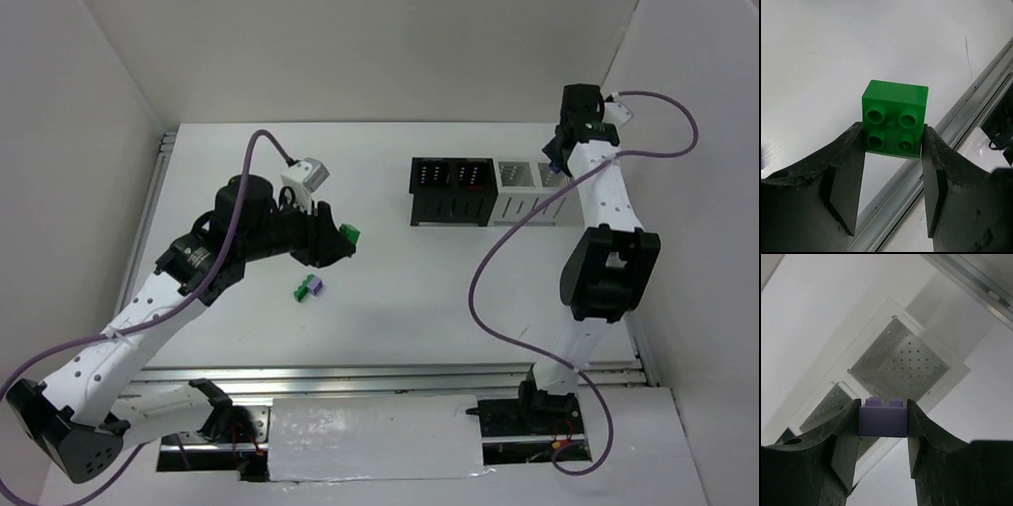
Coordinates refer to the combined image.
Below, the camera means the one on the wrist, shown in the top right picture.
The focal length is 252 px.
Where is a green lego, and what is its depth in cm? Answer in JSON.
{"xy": [894, 118], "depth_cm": 12.8}
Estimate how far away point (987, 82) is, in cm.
58.9
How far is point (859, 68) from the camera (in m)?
0.454
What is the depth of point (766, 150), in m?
0.368
